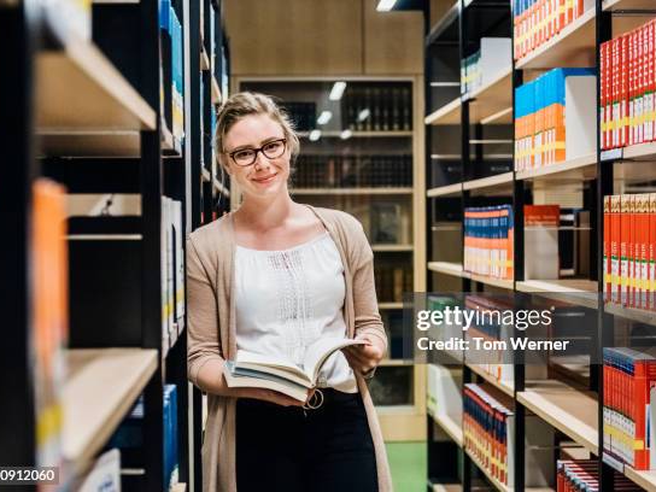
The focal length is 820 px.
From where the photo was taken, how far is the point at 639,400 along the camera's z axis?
6.91 feet

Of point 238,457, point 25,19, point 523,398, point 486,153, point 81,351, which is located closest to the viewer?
point 25,19

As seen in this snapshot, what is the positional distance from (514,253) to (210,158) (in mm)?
1271

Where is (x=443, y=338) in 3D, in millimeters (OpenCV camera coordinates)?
(658, 527, 4669)

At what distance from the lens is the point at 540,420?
10.8ft

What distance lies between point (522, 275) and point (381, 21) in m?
3.03

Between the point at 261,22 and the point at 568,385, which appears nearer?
the point at 568,385

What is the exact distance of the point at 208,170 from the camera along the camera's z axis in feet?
10.3

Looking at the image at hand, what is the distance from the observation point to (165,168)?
2.19 m

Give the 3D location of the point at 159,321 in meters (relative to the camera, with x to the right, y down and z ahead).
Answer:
(-0.28, 0.12, 1.36)

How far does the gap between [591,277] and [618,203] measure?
3.13 feet

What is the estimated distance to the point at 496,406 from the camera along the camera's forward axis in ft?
11.4

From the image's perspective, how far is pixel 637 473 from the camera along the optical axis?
208 cm

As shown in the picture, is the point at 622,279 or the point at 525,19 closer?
the point at 622,279

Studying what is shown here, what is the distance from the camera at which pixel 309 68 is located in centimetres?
569

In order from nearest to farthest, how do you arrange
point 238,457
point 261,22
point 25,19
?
point 25,19
point 238,457
point 261,22

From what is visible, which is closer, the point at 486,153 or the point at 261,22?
the point at 486,153

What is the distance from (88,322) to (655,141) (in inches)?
56.6

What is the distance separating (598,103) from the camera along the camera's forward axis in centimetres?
236

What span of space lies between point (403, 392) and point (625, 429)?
3.66m

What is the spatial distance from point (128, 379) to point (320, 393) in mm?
1006

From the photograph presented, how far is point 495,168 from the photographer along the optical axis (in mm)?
4499

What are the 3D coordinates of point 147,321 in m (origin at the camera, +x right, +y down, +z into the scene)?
(-0.30, 0.12, 1.35)
